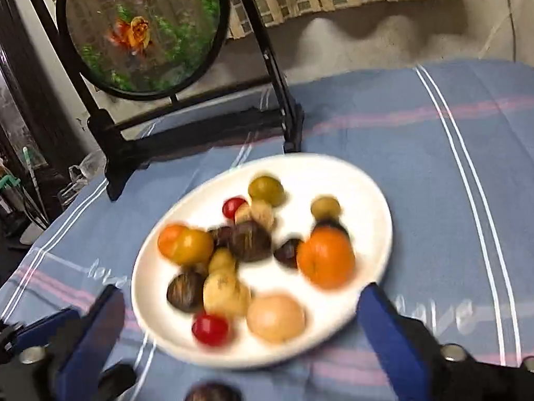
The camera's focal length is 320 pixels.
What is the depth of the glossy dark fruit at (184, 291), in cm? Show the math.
Physical size ≈ 3.9 cm
Edges: (183, 311), (187, 269)
Size in the image = √((187 − 183)² + (311 − 269)²) = 42 px
Distance = focal length × physical size / size in the image = 320 × 3.9 / 42 = 29.7 cm
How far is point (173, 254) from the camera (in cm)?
29.5
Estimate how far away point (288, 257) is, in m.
0.27
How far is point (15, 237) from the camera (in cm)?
222.3
